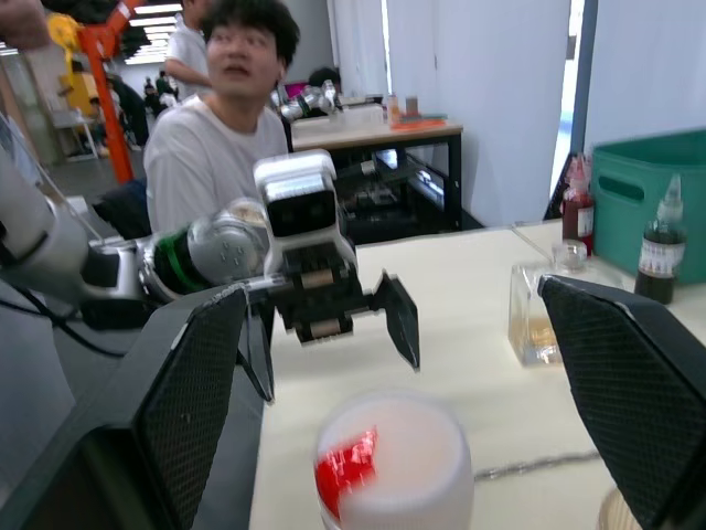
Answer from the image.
Prompt: Say the depth of the point at (x=185, y=195). Say it as you would aloud.
Response: Eighty-six centimetres.

Prompt: Could you estimate how far the point at (x=99, y=294) is from the camera? Say it as you would aloud.
Response: Thirty-four centimetres.

Prompt: Figure out the depth difference between the point at (x=19, y=177) and the closer point at (x=655, y=369)
Say it as you would aloud.
Response: Twenty-two centimetres.

Prompt: With the point at (x=287, y=252) as zero, what's the depth of the point at (x=45, y=211)? Say it as you would aloud.
Response: Four centimetres.

Prompt: Depth of the point at (x=54, y=250) from the viewer? Say it as you would aloud.
Response: Thirty-one centimetres.

